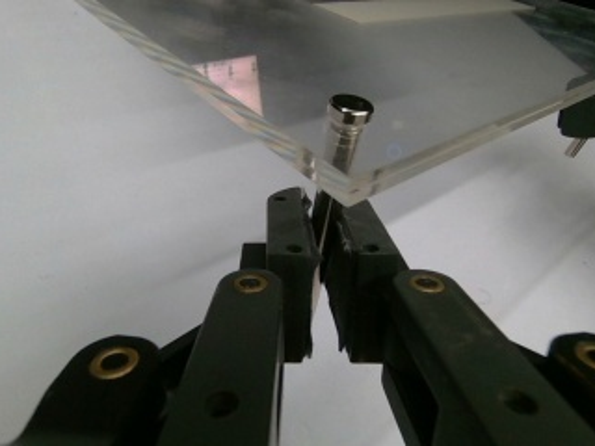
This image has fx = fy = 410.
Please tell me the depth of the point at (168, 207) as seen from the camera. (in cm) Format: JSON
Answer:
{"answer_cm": 16.9}
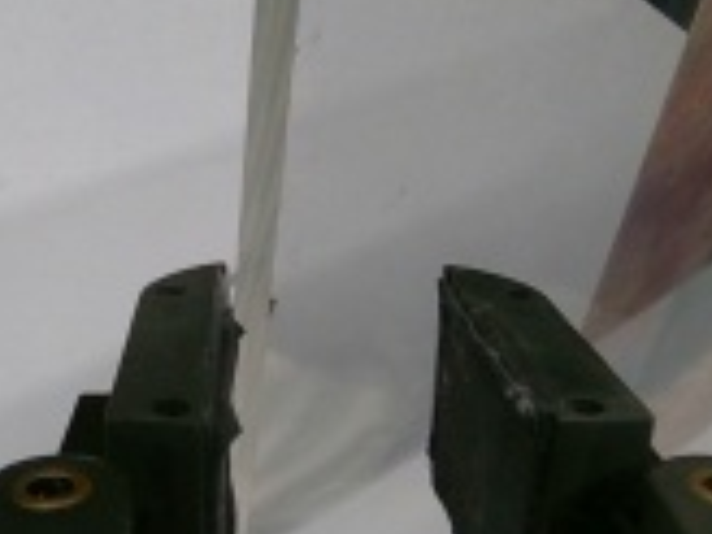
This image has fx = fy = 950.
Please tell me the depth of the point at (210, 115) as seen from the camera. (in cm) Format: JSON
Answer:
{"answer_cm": 40.5}
